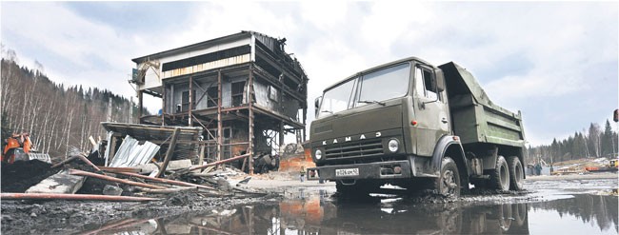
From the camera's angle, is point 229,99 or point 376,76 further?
point 229,99

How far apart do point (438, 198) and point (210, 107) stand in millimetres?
19856

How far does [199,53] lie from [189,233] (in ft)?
76.2

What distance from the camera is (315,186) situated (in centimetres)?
1370

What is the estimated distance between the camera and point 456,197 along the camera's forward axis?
582 cm

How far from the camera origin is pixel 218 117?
22.6 meters

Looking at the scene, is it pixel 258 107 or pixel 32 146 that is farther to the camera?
pixel 258 107

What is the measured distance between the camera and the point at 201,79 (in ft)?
81.4

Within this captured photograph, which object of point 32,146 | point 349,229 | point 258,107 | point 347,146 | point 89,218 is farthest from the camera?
point 258,107

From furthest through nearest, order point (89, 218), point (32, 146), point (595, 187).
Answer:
point (32, 146)
point (595, 187)
point (89, 218)

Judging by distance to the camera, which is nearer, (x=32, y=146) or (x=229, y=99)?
(x=32, y=146)

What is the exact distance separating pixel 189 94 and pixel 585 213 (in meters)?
25.1

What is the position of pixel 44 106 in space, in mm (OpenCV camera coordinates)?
(-31878, -1374, 39219)

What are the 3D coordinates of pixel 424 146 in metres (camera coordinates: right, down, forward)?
(1.87, 0.47, 5.31)

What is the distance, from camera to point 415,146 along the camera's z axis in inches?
202

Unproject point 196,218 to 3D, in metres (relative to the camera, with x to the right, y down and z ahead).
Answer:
(-1.51, 1.35, 4.38)

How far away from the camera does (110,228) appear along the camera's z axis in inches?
142

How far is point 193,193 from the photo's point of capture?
20.7ft

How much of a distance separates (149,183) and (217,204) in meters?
2.08

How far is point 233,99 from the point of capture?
24.5 meters

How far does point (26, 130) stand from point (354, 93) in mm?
39528

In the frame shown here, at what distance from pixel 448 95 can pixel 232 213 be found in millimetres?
4764

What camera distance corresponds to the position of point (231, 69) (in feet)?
75.6
